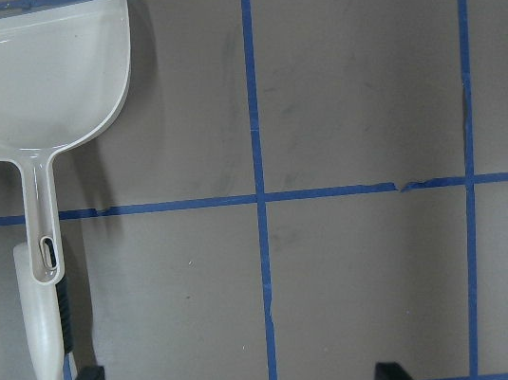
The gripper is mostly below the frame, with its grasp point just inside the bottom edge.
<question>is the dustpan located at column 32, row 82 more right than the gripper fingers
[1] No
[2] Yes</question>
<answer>[1]</answer>
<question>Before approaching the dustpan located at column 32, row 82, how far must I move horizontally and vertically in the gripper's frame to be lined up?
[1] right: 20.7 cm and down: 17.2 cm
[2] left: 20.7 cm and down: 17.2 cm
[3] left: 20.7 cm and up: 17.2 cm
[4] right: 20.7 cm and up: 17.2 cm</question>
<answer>[3]</answer>
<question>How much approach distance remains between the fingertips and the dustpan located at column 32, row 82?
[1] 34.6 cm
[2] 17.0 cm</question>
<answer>[1]</answer>
